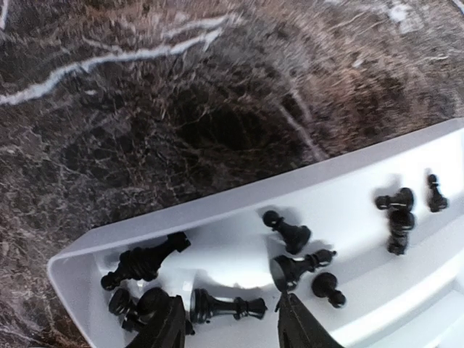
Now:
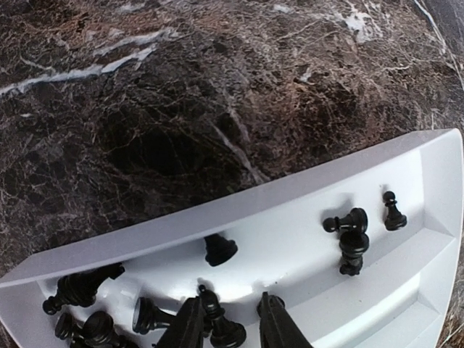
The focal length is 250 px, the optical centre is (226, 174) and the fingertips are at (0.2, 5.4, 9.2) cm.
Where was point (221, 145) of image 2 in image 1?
[285, 123]
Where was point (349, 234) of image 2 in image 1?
[397, 212]
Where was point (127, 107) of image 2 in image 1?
[196, 85]
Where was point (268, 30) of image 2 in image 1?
[323, 19]
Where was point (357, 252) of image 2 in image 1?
[404, 230]
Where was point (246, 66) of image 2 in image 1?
[305, 51]
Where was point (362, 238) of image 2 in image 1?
[409, 217]
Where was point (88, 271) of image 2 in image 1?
[152, 243]
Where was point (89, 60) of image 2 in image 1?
[157, 41]
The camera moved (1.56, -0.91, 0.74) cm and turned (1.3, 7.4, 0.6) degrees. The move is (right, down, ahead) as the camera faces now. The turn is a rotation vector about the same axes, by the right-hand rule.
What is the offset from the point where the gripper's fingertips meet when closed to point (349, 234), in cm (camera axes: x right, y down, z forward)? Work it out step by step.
In image 1: (397, 212)
Lens distortion: significant, but it mostly cancels in the depth
Without the rotation = (397, 212) rotated by (-1.3, -7.4, -0.6) degrees = (354, 213)
Parallax in y = 213 - 234 = -21 px
Pixels from centre = 213 - 174 = 39 px
Depth = (focal length * move down - pixels from centre * move ahead) / parallax = (250 * (-0.91) - 39 * 0.74) / (-21) = (-227.5 - 28.86) / (-21) = -256.36 / (-21) = 12.2 cm
Right of the camera ~ 6.7 cm
Down from the camera ~ 3.3 cm
Offset = (right, down, depth) - fingertips = (6.7, 3.3, 12.2) - (0.2, 5.4, 9.2) = (6.5, -2.1, 3.0) cm
Between the fingers? no
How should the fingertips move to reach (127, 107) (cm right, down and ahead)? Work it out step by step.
In image 1: (196, 85)
Lens distortion: too large to triangulate
Depth by eye ~ 10.3 cm
Right of the camera ~ -4.4 cm
Down from the camera ~ -3.0 cm
Offset = (right, down, depth) - fingertips = (-4.4, -3.0, 10.3) - (0.2, 5.4, 9.2) = (-4.6, -8.4, 1.1) cm
Between the fingers? no
